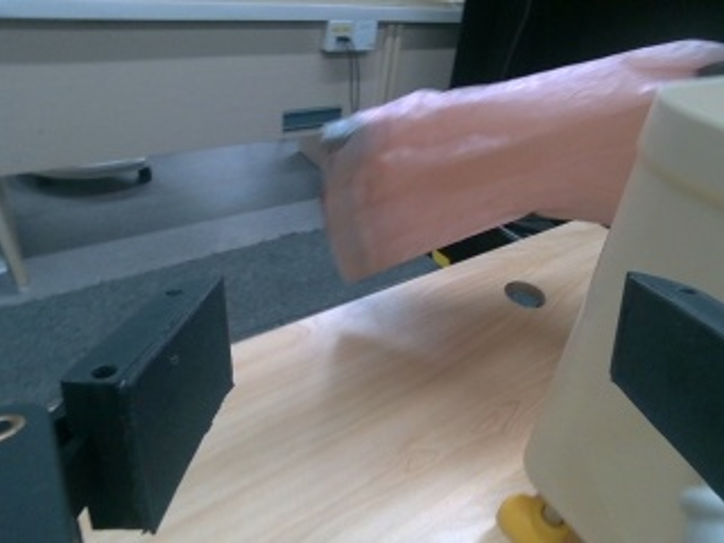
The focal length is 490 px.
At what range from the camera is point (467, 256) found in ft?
5.469

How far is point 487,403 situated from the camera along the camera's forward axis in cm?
43.6

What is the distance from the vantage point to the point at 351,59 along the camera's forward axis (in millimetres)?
1527

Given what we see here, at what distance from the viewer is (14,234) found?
1.487 meters

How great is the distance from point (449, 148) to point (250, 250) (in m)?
1.349

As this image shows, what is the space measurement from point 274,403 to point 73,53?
112.2cm

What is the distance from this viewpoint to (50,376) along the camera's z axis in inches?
44.59

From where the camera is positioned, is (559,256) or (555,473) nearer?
(555,473)

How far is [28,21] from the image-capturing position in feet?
3.485

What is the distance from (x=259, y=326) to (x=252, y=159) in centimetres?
106.8

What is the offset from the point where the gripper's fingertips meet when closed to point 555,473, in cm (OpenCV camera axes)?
(9.3, 10.2, 14.8)

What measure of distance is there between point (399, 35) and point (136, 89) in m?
0.811

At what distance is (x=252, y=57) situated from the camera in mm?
1363

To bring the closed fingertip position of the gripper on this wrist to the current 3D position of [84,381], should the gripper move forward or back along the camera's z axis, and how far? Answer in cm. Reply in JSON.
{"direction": "back", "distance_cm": 5.0}

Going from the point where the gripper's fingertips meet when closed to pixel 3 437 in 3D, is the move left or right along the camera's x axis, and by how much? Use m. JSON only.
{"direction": "left", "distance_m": 0.055}

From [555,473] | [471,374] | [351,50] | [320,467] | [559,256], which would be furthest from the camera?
[351,50]

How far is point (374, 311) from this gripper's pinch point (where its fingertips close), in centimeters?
41.0

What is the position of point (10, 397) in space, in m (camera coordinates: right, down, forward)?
(-0.768, 0.274, 1.080)

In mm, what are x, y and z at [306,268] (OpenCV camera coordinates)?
(-174, -11, 1560)

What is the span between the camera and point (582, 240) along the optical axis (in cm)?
69.4

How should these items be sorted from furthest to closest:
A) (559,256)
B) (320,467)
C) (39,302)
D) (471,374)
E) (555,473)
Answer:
(39,302)
(559,256)
(471,374)
(320,467)
(555,473)

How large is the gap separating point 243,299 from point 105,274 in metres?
0.413

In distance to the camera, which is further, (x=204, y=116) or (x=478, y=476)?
(x=204, y=116)

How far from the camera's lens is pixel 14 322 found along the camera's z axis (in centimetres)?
125.4

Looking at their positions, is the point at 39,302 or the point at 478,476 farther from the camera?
the point at 39,302

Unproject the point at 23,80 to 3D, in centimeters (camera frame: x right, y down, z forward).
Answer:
(-76.8, -43.5, 112.3)

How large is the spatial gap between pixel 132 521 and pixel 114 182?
204.8 centimetres
